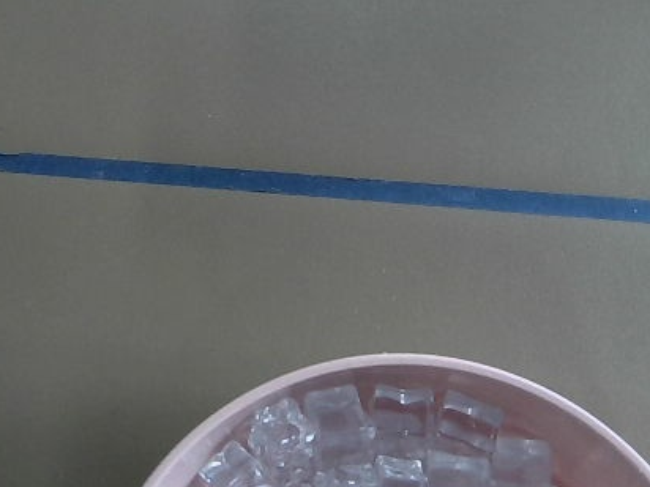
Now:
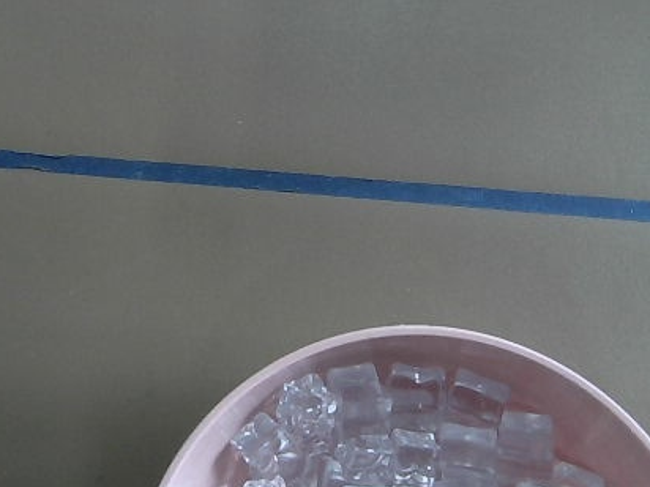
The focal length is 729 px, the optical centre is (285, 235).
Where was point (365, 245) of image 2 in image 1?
[347, 249]
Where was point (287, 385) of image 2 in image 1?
[261, 412]
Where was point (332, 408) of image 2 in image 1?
[309, 438]
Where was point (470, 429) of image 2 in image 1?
[461, 458]
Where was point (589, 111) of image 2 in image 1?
[590, 102]
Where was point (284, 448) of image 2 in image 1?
[258, 479]
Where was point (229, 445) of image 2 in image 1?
[198, 477]
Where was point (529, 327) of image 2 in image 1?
[524, 337]
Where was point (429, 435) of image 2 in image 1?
[416, 463]
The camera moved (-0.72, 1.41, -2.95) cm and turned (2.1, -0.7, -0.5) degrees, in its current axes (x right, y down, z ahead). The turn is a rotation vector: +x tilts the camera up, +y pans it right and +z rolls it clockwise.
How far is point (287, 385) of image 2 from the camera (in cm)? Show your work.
Same point in image 1: (261, 412)
Lens distortion: small
Corrected for the turn = (261, 412) rotated by (-2.1, 0.7, 0.5) degrees = (268, 440)
Parallax in y = 440 − 385 = 55 px
Pixels from centre = 440 − 235 = 205 px
Depth = (focal length × move down − pixels from centre × move ahead) ÷ parallax = (729 × 1.41 − 205 × (-2.95)) ÷ 55 = (1027.89 − (-604.75)) ÷ 55 = 1632.64 ÷ 55 = 29.7 cm
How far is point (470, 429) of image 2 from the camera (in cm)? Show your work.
Same point in image 1: (461, 458)
Lens distortion: small
Corrected for the turn = (461, 458) rotated by (-2.1, 0.7, 0.5) degrees = (471, 490)
Parallax in y = 490 − 429 = 61 px
Pixels from centre = 490 − 235 = 255 px
Depth = (focal length × move down − pixels from centre × move ahead) ÷ parallax = (729 × 1.41 − 255 × (-2.95)) ÷ 61 = (1027.89 − (-752.25)) ÷ 61 = 1780.14 ÷ 61 = 29.2 cm
